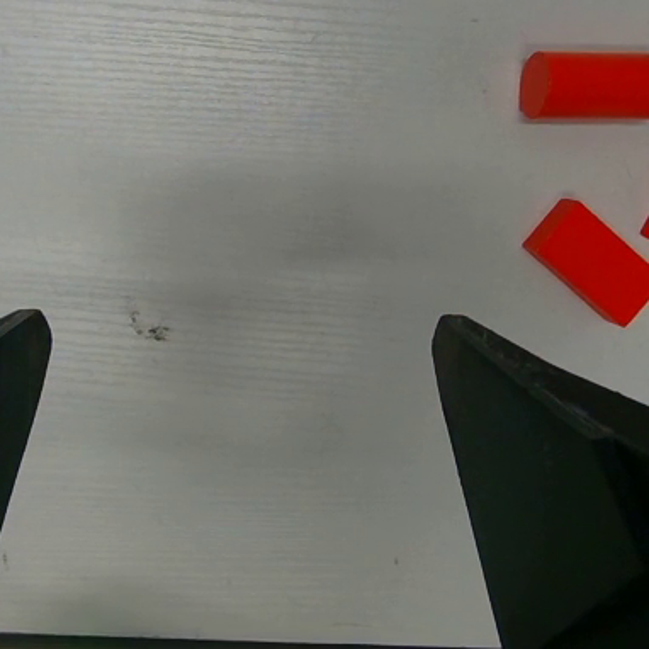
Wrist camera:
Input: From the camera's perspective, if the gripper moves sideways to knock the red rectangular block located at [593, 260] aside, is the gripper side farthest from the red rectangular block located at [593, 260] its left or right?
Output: Left
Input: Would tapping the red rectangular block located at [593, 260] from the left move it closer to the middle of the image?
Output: No
